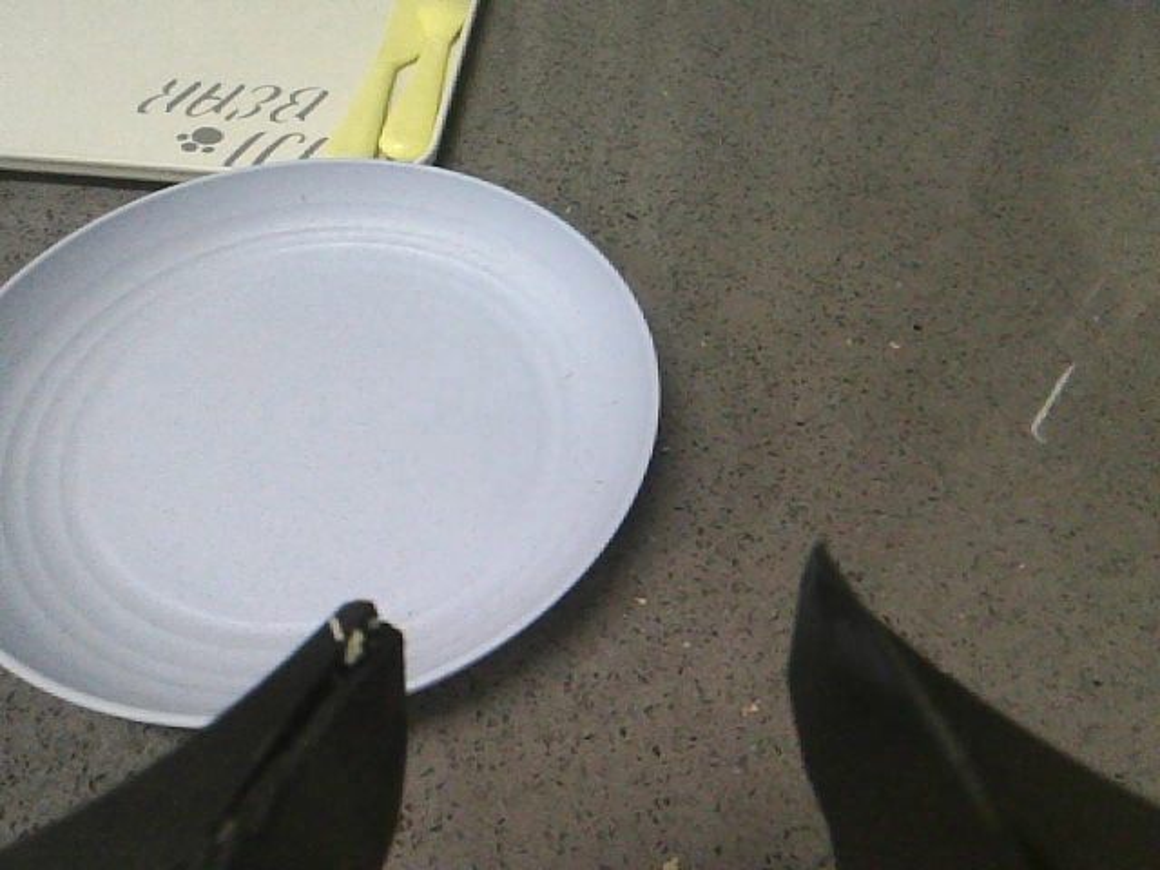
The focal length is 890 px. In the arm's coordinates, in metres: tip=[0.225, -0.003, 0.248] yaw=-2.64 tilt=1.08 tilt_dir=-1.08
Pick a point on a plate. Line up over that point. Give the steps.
Plate: at (299, 388)
Going straight down, the gripper lands: below the picture
Gap right in the picture ≈ -0.099 m
Gap up in the picture ≈ 0.166 m
Picture right, in the arm's axes = (cos(yaw), sin(yaw)) = (cos(-2.64), sin(-2.64)) = (-0.877, -0.481)
Picture up, in the arm's axes = (-sin(yaw), cos(yaw)) = (0.481, -0.877)
Move = gap right × picture right + gap up × picture up = -0.099 × (-0.877, -0.481) + 0.166 × (0.481, -0.877) = (0.167, -0.098) m
Target = tip + move = (0.225, -0.003) + (0.167, -0.098) = (0.392, -0.101) m
Length of the move = √(0.167² + (-0.098)²) = 0.194 m
Lined up to begin with (within 0.02 m)? 0.194 ≥ 0.02, so no
